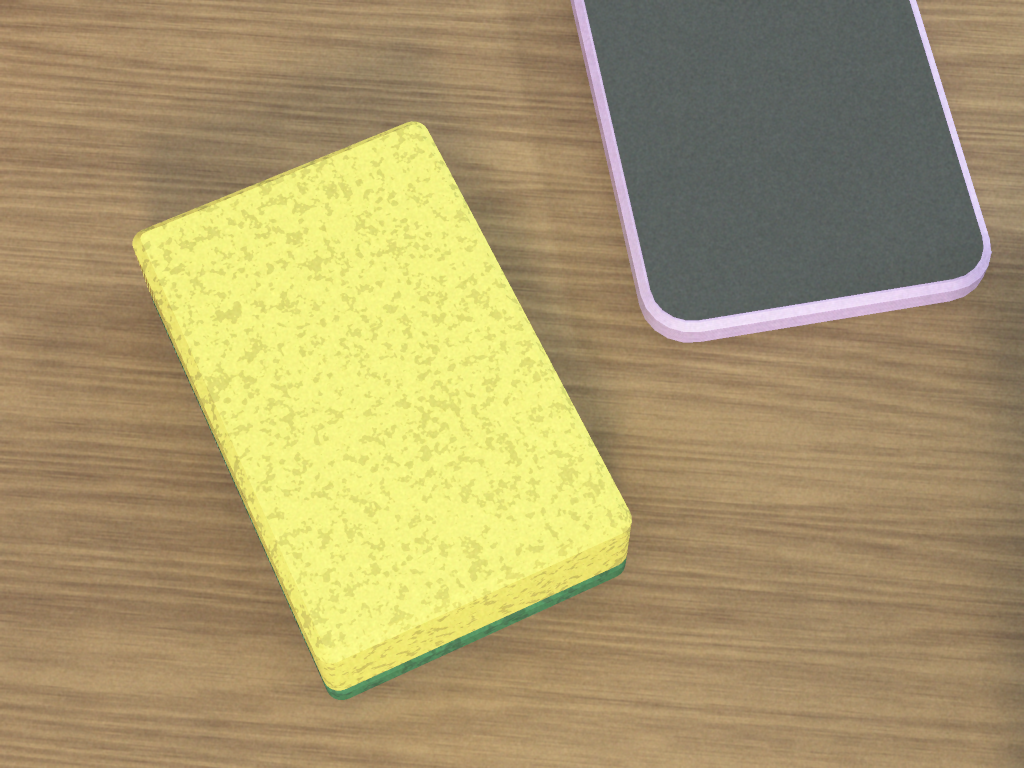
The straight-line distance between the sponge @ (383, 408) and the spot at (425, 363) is 1.2 cm.
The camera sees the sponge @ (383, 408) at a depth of 39.6 cm.
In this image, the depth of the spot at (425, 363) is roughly 40.0 cm.
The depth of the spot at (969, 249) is 43.3 cm.
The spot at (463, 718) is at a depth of 40.0 cm.
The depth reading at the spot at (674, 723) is 39.9 cm.
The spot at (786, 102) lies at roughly 44.8 cm from the camera.
